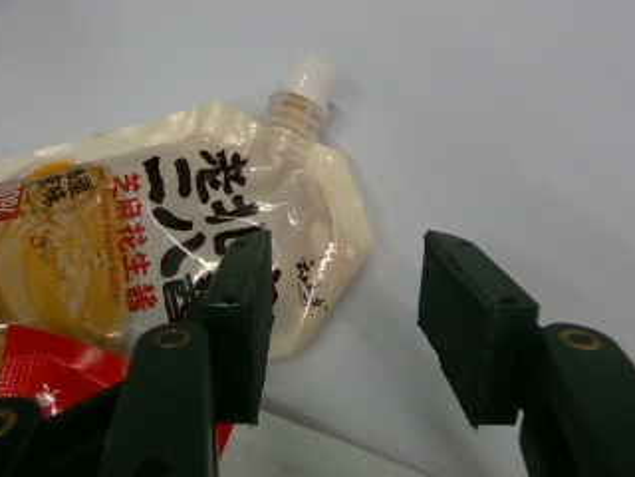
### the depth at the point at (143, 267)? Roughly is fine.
5 inches

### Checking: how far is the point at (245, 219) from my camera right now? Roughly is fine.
6 inches

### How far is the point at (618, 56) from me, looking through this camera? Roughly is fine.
7 inches

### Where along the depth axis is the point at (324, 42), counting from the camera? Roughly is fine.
7 inches

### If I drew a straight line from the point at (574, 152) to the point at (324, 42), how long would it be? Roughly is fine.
4 inches

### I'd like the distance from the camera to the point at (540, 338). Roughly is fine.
3 inches

